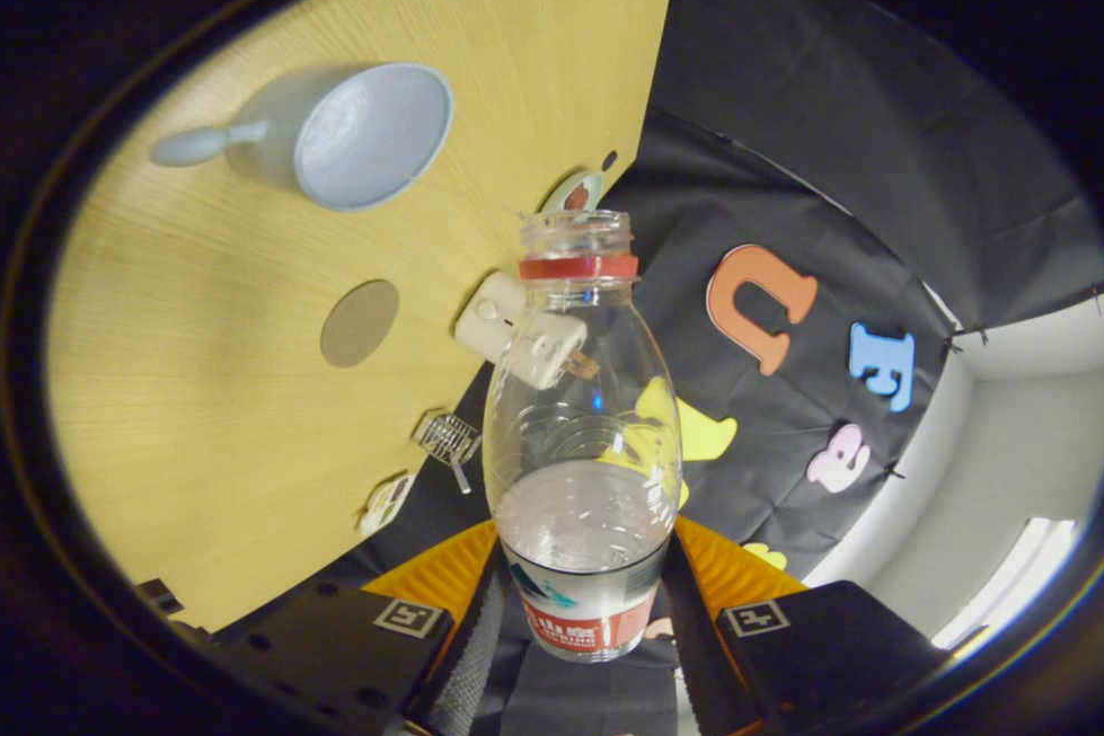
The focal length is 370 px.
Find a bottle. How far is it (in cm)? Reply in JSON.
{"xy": [580, 442], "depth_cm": 9.3}
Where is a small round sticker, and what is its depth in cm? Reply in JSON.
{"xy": [610, 160], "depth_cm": 62.1}
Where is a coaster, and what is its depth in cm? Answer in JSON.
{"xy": [360, 322], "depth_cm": 32.4}
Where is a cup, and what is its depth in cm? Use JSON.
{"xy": [367, 132], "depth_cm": 10.1}
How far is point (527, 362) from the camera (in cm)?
9.5
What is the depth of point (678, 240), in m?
0.85
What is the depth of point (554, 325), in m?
0.09
